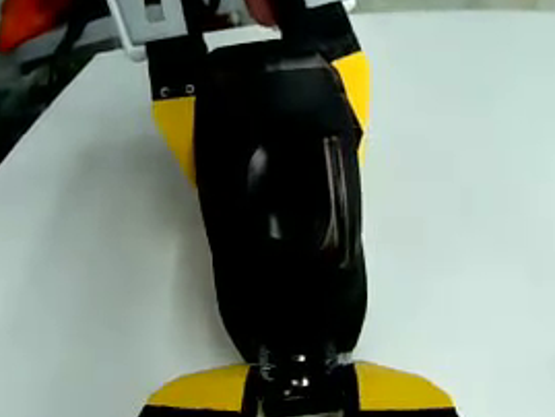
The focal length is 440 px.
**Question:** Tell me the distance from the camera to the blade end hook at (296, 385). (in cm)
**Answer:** 12.0

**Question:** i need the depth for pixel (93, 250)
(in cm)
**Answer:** 19.4

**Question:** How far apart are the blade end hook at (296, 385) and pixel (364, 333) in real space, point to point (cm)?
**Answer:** 3.7

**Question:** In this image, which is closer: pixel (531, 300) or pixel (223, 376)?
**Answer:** pixel (223, 376)

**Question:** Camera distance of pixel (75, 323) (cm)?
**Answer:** 16.0

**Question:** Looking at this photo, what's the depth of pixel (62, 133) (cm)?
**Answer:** 30.1

